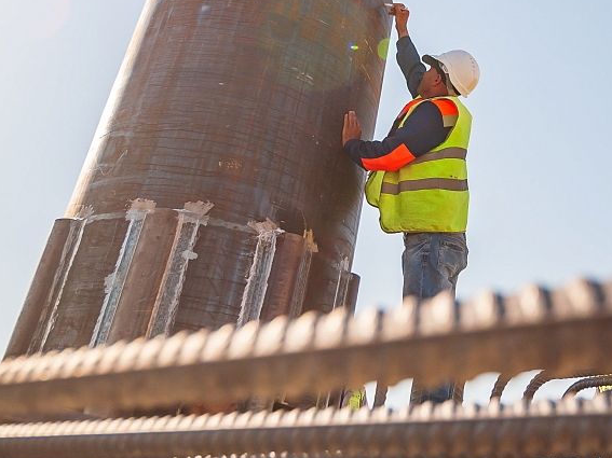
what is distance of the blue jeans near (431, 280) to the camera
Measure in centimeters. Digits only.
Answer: 447.9
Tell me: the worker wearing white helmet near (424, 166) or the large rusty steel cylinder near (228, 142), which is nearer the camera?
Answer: large rusty steel cylinder
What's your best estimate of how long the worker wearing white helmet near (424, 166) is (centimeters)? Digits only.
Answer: 199.8
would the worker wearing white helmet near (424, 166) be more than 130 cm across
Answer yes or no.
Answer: no
